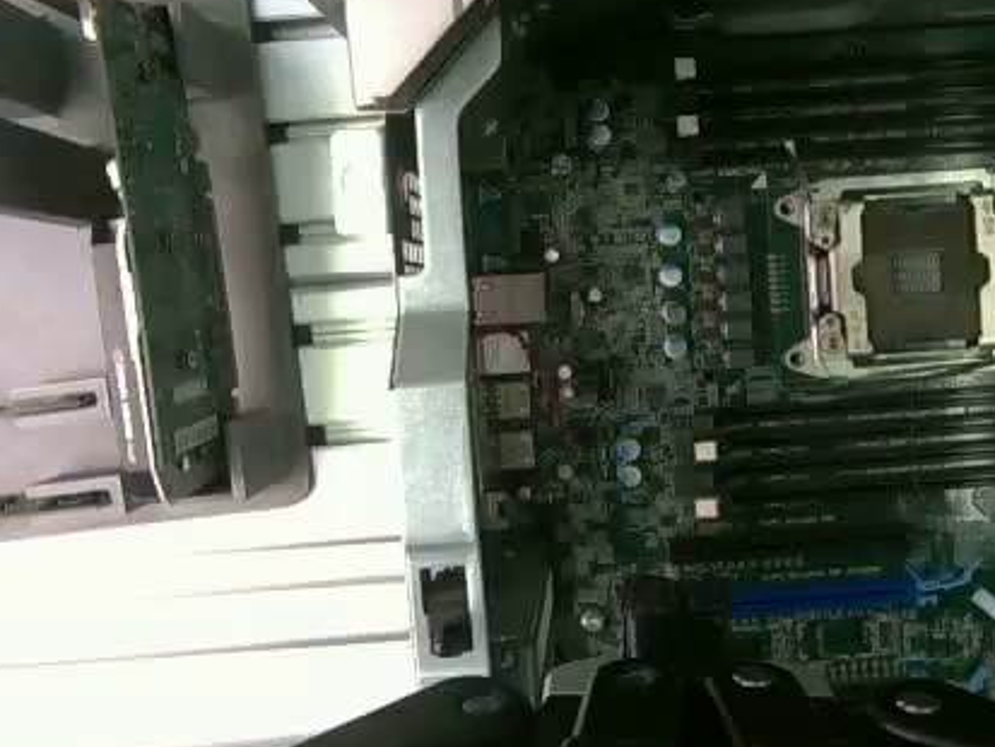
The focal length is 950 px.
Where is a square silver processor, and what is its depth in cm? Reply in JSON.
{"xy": [919, 273], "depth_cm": 35.5}
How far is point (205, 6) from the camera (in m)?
0.363
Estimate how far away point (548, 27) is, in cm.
33.0
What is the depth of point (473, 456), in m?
0.208
